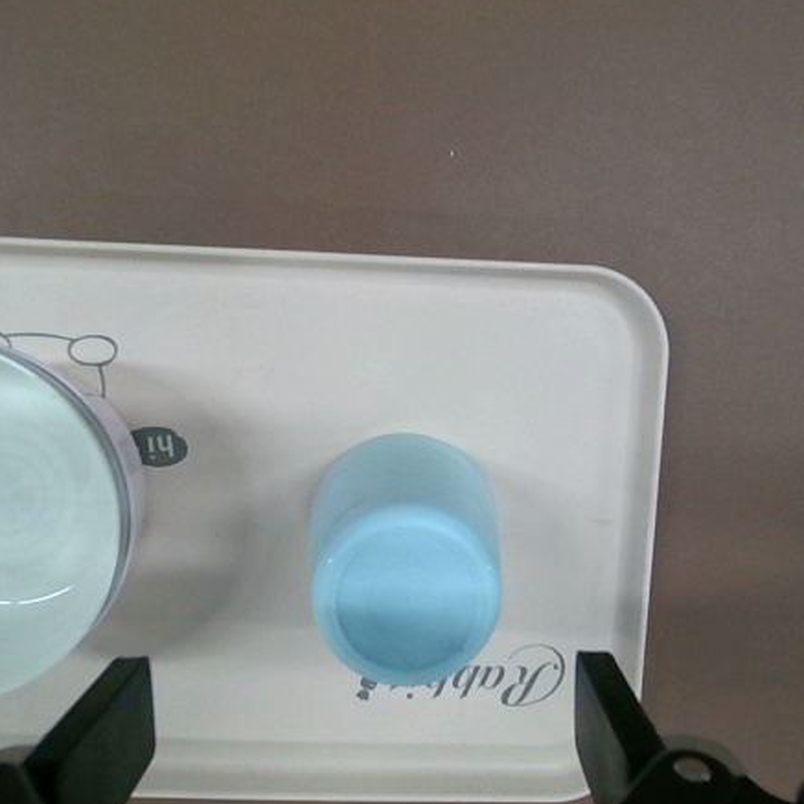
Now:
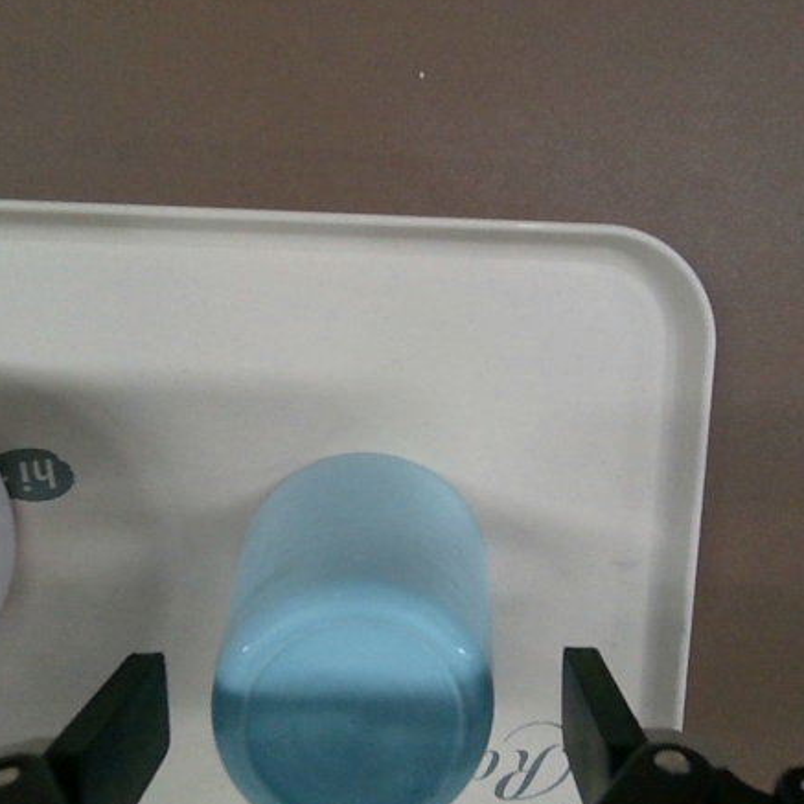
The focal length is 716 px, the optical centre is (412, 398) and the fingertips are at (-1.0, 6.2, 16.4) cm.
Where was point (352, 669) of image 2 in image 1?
[408, 563]
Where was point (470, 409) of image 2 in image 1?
[484, 401]
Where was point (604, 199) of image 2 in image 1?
[586, 245]
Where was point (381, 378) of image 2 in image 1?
[418, 377]
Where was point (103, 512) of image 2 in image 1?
[210, 475]
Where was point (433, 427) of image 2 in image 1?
[456, 415]
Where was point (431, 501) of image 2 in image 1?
[456, 466]
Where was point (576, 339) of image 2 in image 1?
[564, 350]
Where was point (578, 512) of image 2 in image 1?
[565, 481]
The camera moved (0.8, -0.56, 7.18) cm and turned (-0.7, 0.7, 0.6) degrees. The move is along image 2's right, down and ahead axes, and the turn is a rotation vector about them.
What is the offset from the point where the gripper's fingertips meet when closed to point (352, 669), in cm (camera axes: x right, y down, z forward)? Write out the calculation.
Same point in image 1: (408, 563)
Lens distortion: small
With the camera's turn undone = (408, 563) rotated by (0.7, -0.7, -0.6) degrees = (401, 554)
Shift in y = 554 − 669 = -115 px
Pixels from centre = 554 − 398 = 156 px
Depth = (focal length × move down − pixels from centre × move ahead) / shift = (716 × (-0.56) − 156 × 7.18) / (-115) = (-400.96 − 1120.08) / (-115) = -1521.04 / (-115) = 13.2 cm
Right of the camera = (x − centre x) × depth / focal length = (352 − 412) × 13.2 / 716 = -1.1 cm
Down from the camera = (y − centre y) × depth / focal length = (669 − 398) × 13.2 / 716 = 5.0 cm
From the fingertips = (right, down, depth) − fingertips = (-1.1, 5.0, 13.2) − (-1.0, 6.2, 16.4) = (-0.1, -1.2, -3.2) cm
Would closing now pinch that exact spot? maybe
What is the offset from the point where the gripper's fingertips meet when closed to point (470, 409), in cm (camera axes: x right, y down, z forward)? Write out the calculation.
Same point in image 1: (484, 401)
Lens distortion: small
With the camera's turn undone = (484, 401) rotated by (0.7, -0.7, -0.6) degrees = (475, 392)
Shift in y = 392 − 409 = -17 px
Pixels from centre = 392 − 398 = -6 px
Depth = (focal length × move down − pixels from centre × move ahead) / shift = (716 × (-0.56) − (-6) × 7.18) / (-17) = (-400.96 − (-43.08)) / (-17) = -357.88 / (-17) = 21.1 cm
Right of the camera = (x − centre x) × depth / focal length = (470 − 412) × 21.1 / 716 = 1.7 cm
Down from the camera = (y − centre y) × depth / focal length = (409 − 398) × 21.1 / 716 = 0.3 cm
From the fingertips = (right, down, depth) − fingertips = (1.7, 0.3, 21.1) − (-1.0, 6.2, 16.4) = (2.7, -5.9, 4.7) cm
Would closing now pinch that exact spot? no
